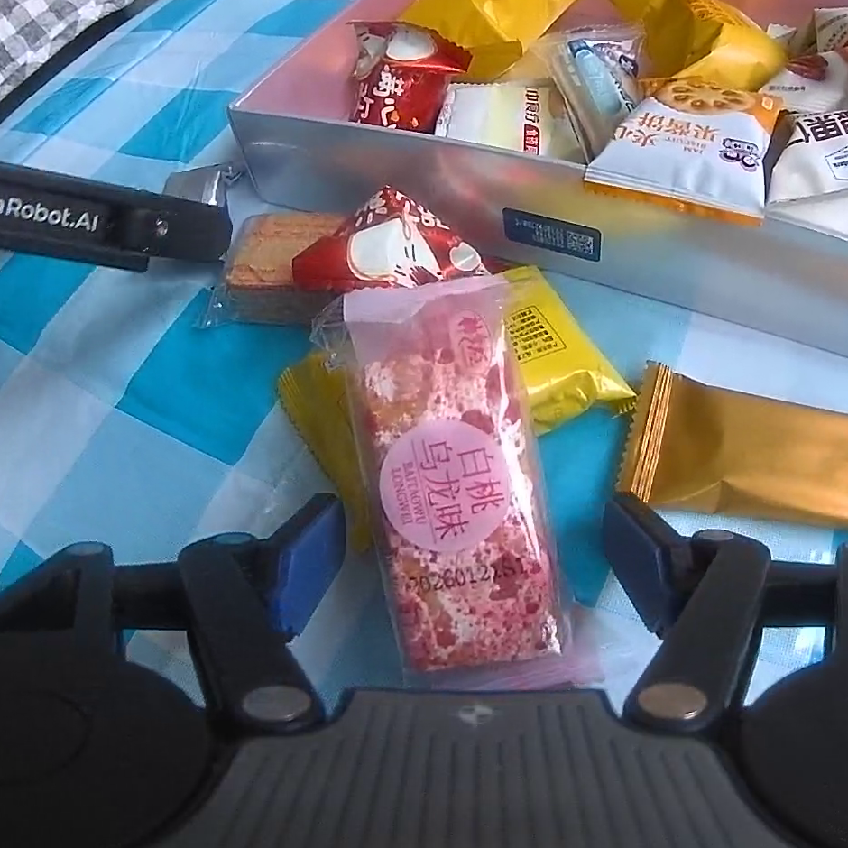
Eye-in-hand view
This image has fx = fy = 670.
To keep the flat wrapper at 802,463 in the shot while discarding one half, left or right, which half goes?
left
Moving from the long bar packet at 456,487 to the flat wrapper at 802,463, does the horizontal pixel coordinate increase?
yes
